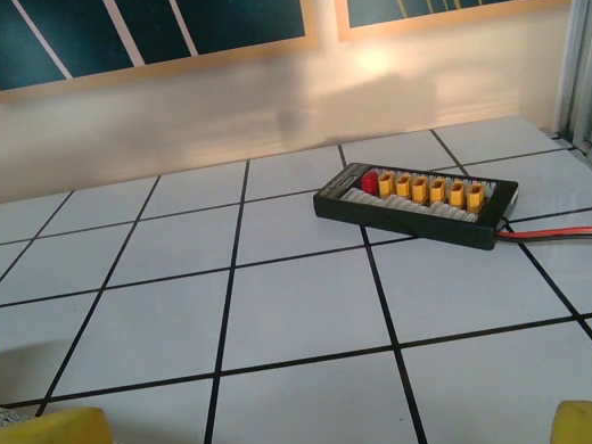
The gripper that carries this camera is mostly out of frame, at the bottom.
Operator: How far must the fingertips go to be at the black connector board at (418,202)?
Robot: The gap is 26.6 cm.
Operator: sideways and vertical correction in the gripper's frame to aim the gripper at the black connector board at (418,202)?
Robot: You'd move 7.2 cm to the right and 3.7 cm down.
